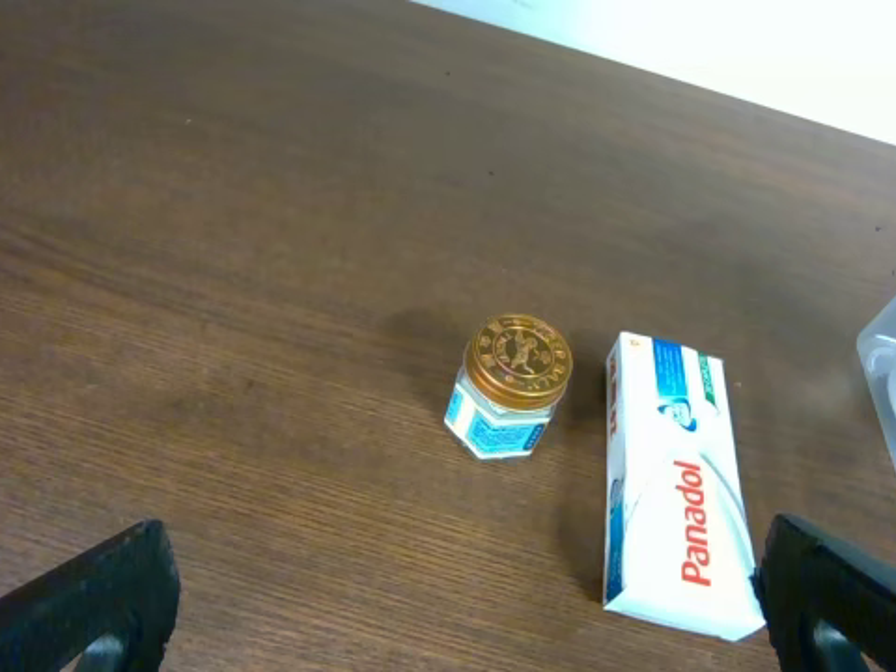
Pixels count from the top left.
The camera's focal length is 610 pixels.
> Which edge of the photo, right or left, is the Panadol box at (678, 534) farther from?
left
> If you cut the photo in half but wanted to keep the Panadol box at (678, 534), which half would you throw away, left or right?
left
